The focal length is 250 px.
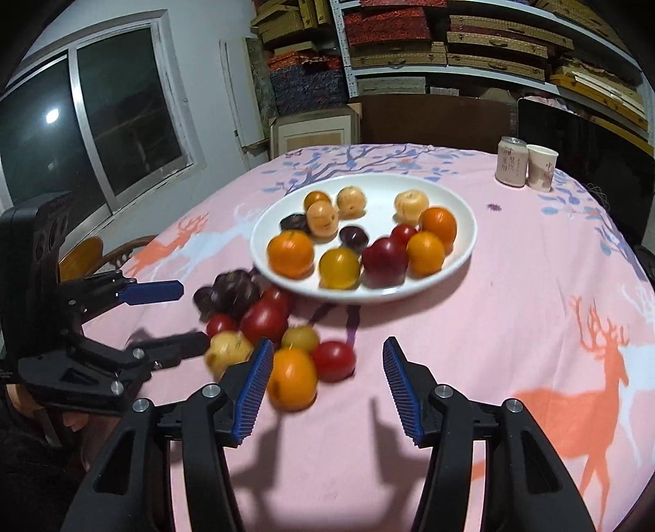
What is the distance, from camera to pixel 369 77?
3.541 ft

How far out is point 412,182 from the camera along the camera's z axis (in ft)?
1.090

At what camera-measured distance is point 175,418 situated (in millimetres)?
65

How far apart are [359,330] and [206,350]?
0.389 feet

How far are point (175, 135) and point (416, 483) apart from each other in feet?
5.499

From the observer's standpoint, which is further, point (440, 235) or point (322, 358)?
point (440, 235)

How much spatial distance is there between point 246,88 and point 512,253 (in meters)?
1.759

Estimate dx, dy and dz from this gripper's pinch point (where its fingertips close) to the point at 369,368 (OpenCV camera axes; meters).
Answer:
(0.028, 0.028, 0.045)

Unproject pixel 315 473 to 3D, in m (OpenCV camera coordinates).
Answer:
(-0.008, 0.119, 0.121)

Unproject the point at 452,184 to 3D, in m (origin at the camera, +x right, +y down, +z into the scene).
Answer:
(0.221, -0.169, 0.390)

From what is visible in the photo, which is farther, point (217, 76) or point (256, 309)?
point (217, 76)

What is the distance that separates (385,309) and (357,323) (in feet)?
0.088

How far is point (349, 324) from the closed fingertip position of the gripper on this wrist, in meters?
0.082

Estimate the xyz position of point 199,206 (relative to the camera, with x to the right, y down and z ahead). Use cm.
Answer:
(-28.5, -16.0, 48.4)

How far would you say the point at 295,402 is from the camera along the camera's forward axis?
0.487 ft

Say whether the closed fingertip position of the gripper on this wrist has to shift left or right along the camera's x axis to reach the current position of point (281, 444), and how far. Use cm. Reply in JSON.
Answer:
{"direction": "left", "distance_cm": 3.3}

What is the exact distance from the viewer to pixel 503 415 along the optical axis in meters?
0.060

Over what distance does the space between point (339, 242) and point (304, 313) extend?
10.4 cm

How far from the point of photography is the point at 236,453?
13.5cm

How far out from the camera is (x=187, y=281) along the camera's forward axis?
0.292m

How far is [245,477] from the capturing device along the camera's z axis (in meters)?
0.121

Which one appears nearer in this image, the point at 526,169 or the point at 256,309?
the point at 256,309

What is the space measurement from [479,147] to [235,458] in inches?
56.70

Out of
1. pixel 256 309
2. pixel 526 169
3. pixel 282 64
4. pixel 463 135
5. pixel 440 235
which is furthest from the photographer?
pixel 282 64

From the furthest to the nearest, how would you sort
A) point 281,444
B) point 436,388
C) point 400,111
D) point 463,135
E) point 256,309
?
1. point 400,111
2. point 463,135
3. point 256,309
4. point 281,444
5. point 436,388

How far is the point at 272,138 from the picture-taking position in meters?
1.489

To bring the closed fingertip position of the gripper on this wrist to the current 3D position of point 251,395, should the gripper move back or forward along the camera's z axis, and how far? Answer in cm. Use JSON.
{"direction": "back", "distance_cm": 4.6}
